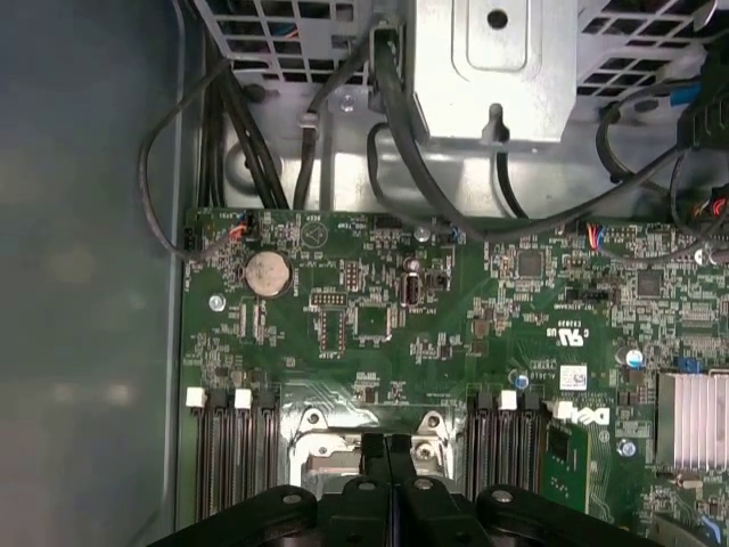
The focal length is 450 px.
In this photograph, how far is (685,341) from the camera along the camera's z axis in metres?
0.21

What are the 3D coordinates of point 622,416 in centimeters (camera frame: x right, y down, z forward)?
(12.4, 6.6, 21.3)

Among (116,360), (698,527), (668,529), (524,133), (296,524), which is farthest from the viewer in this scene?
(698,527)

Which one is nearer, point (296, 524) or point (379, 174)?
point (296, 524)

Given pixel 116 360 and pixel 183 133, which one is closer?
pixel 116 360

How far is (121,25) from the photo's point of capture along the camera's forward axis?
15.2cm

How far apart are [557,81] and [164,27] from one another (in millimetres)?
156

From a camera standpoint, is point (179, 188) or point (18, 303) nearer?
point (18, 303)

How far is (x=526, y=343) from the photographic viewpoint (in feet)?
0.70

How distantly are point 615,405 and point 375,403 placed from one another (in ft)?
0.38

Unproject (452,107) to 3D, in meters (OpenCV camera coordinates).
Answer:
(0.026, -0.050, 0.131)

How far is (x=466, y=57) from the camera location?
13.1 cm

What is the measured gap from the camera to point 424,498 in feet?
0.34

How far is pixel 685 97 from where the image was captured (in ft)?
0.67

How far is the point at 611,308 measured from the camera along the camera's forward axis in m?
0.21

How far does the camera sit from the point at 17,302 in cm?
10.9

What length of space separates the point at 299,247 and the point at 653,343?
0.573ft

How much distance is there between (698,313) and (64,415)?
0.863ft

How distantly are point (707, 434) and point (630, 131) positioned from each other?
5.92 inches

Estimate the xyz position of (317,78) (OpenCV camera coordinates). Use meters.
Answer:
(-0.021, -0.095, 0.213)

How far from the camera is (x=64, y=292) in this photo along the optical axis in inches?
5.03

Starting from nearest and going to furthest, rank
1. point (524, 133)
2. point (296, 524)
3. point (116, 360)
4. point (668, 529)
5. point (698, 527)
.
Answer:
point (296, 524) → point (524, 133) → point (116, 360) → point (668, 529) → point (698, 527)

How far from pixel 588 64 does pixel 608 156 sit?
0.133ft
